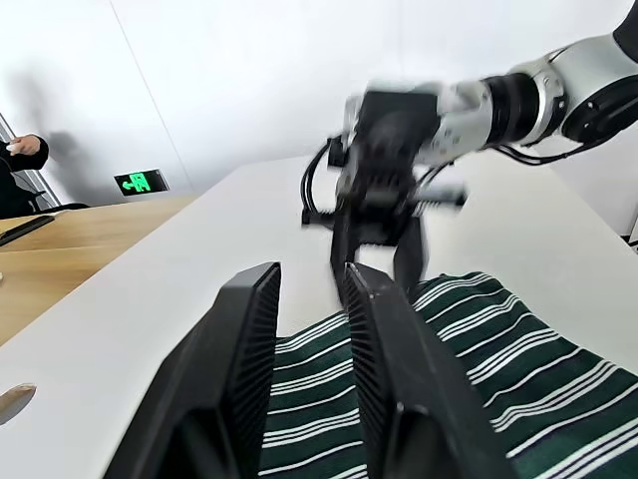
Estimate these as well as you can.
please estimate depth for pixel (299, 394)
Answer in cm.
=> 23.3
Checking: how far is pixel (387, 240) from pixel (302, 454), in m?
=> 0.153
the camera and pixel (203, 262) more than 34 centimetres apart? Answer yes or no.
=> yes
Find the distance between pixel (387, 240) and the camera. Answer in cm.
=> 21.4
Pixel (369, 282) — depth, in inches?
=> 3.0
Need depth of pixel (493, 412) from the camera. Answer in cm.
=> 19.9
